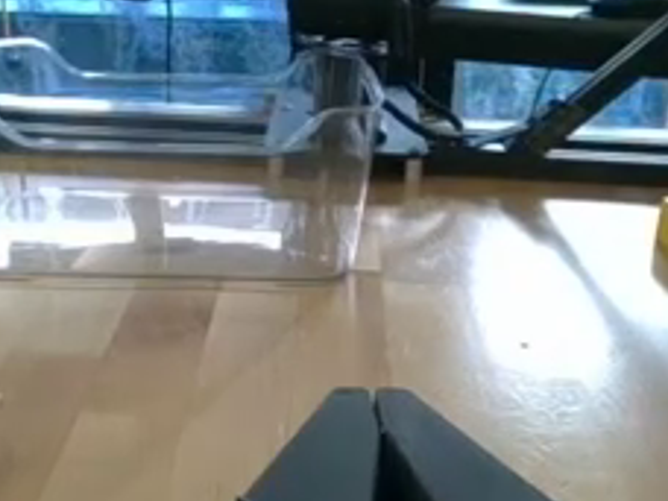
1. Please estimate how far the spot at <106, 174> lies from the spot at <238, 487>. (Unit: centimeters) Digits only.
23.3
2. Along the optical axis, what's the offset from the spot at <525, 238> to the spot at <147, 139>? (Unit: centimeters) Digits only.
-11.5
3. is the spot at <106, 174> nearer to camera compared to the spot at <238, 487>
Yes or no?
no
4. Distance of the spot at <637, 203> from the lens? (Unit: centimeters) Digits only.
74.4
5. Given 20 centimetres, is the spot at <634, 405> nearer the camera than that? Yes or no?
no
